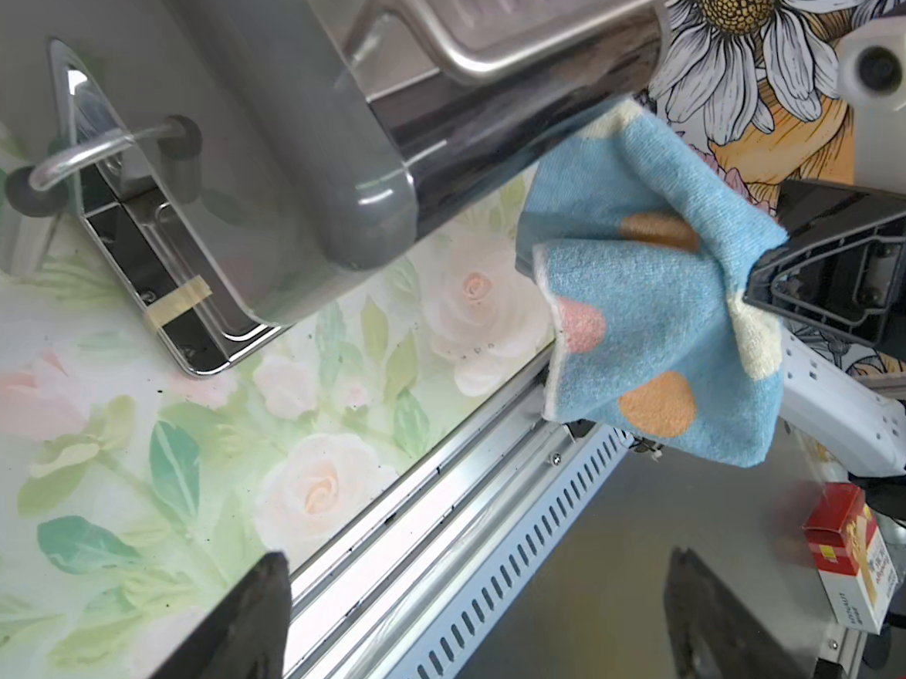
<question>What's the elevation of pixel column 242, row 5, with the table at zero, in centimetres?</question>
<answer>Its height is 27.1cm.</answer>
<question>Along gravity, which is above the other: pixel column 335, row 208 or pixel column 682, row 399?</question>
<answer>Pixel column 335, row 208 is higher.</answer>
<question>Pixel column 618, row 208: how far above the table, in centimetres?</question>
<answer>It's 20.4cm up.</answer>
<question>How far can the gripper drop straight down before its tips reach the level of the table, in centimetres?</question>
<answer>The drop is 28.0cm.</answer>
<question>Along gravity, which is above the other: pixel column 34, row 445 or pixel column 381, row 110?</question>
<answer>It's pixel column 381, row 110.</answer>
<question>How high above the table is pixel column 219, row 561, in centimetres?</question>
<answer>Its height is 0.0cm.</answer>
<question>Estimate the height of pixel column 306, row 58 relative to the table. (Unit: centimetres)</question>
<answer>Its height is 27.2cm.</answer>
